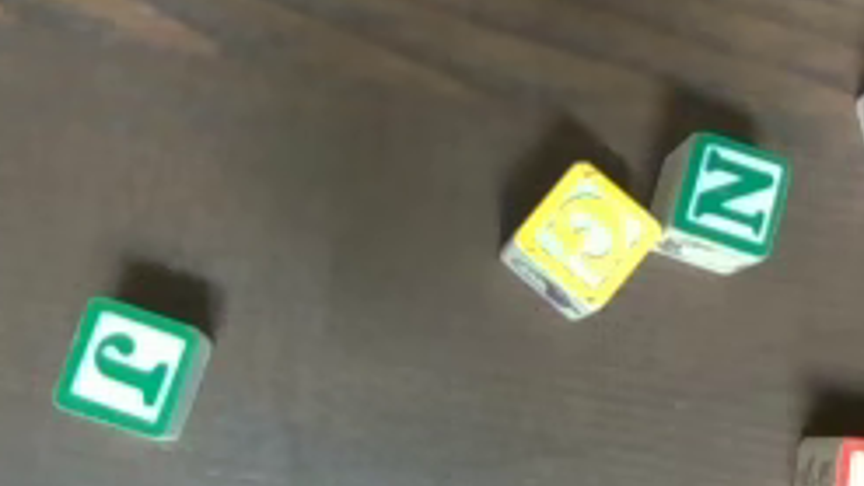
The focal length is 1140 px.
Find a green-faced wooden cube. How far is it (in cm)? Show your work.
Location: (138, 361)
Endpoints: (71, 349), (193, 390)
Size in pixels = √((193 − 71)² + (390 − 349)²) = 129 px
Physical size ≈ 3.3 cm
Depth = focal length × physical size ÷ size in pixels = 1140 × 3.3 ÷ 129 = 29.2 cm
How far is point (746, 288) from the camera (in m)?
0.339
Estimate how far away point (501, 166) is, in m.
0.337
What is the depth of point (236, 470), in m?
0.321
